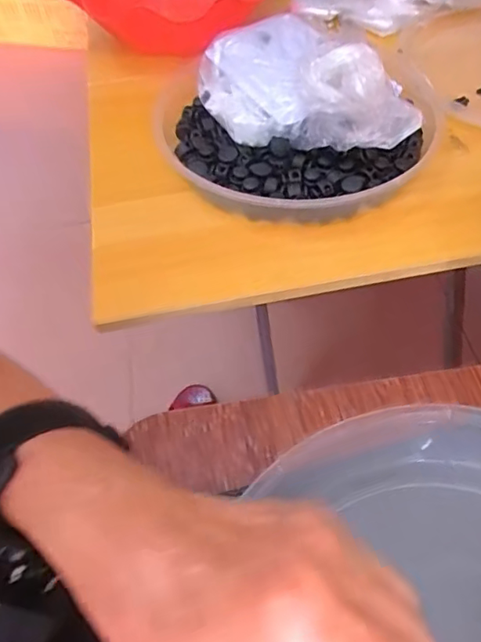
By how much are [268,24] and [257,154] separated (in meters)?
0.124

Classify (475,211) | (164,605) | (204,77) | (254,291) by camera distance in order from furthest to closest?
(204,77) > (475,211) > (254,291) > (164,605)

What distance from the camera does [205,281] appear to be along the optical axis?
403mm

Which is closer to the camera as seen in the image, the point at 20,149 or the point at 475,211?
the point at 475,211

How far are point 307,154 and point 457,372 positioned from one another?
0.208 m

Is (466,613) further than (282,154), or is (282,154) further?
(282,154)

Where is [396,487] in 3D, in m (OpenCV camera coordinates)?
(0.081, 0.085, 0.289)

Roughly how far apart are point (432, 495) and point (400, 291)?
2.424 ft

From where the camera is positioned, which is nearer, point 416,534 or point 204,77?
point 416,534

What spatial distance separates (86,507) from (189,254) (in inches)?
9.49

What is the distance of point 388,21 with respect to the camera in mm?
569

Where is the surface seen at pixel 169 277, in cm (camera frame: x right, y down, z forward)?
(-5.3, -3.4, 41.5)

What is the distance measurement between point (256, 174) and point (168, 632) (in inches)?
13.45

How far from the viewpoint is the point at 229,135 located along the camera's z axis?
45.2 cm

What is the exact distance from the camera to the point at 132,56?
585 millimetres

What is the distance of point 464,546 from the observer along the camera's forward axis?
27.4 centimetres

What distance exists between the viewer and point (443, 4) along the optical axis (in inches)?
22.24

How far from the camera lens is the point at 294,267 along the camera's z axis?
39.1 cm

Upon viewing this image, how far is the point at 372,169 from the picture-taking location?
1.417 ft

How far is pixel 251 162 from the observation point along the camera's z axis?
0.443 m

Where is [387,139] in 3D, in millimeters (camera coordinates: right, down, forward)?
(111, -137, 407)

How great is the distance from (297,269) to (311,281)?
0.049 feet

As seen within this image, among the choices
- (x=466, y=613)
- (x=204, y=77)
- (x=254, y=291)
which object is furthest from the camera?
(x=204, y=77)
